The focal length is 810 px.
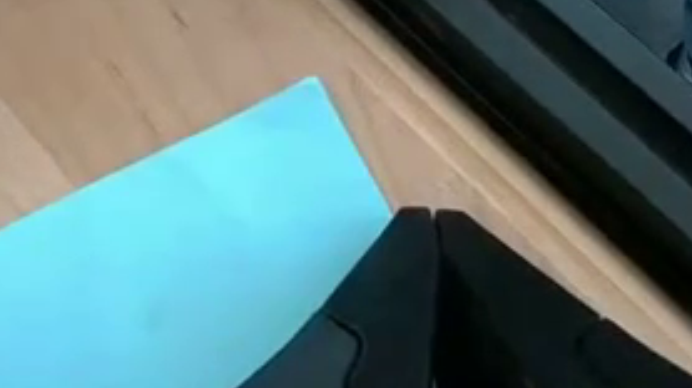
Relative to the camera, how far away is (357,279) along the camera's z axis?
0.281 feet

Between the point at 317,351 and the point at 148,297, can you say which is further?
the point at 148,297

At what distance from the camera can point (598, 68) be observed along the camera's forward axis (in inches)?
4.28

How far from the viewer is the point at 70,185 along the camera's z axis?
96 mm

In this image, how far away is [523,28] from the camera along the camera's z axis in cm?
11.1

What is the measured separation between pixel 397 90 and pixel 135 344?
1.76 inches

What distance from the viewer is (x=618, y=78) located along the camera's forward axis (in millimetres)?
108

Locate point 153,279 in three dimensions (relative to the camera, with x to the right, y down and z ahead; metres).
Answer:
(-0.023, 0.010, 0.096)

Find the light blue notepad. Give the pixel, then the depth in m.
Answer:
[93,312], 0.095 m

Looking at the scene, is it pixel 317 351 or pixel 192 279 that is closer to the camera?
pixel 317 351

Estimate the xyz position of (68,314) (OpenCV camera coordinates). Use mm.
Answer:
(-32, 14, 94)

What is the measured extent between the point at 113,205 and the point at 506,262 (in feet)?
0.152

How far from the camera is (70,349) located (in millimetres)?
95

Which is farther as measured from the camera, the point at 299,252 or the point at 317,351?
the point at 299,252

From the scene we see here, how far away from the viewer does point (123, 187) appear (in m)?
0.097

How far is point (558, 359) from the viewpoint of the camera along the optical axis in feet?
0.222

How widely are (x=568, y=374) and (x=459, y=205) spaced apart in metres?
0.042
